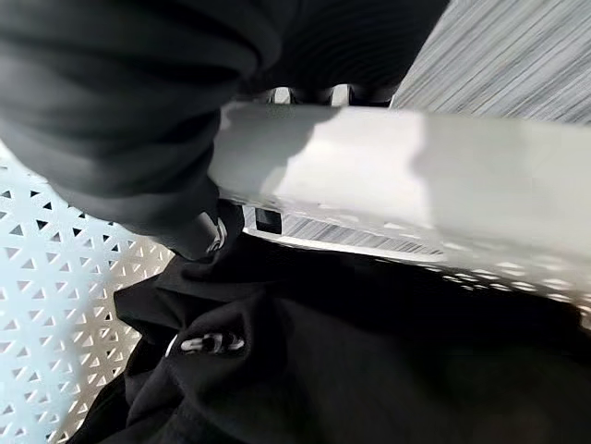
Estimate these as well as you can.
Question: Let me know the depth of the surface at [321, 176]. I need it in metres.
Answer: About 0.08 m

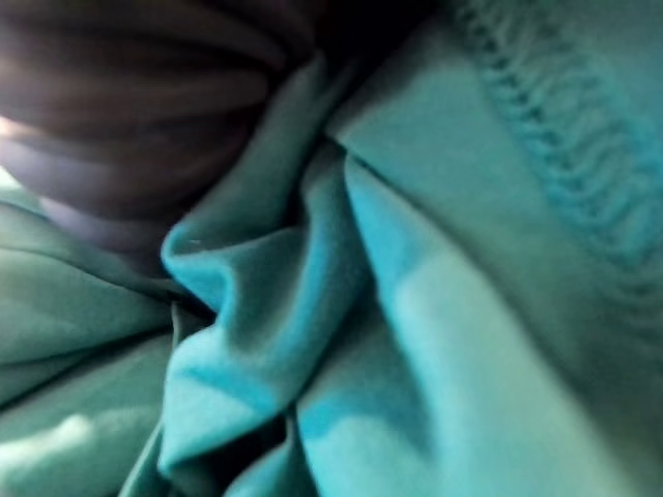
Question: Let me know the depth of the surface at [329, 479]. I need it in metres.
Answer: About 0.06 m

